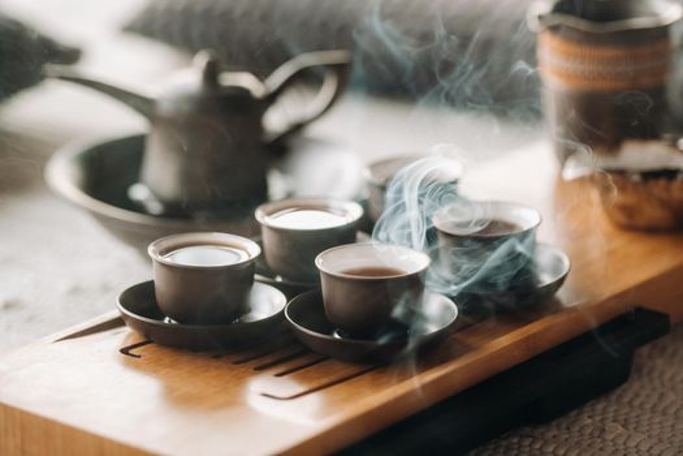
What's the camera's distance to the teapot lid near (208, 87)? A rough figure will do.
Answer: roughly 122 cm
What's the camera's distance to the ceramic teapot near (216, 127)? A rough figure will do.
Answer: roughly 122 cm
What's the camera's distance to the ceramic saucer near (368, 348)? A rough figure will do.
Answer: roughly 95 cm
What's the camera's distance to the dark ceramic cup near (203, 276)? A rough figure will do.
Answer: roughly 97 cm
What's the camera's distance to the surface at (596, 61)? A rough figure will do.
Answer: roughly 130 cm
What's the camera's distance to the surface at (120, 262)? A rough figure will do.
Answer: roughly 123 cm
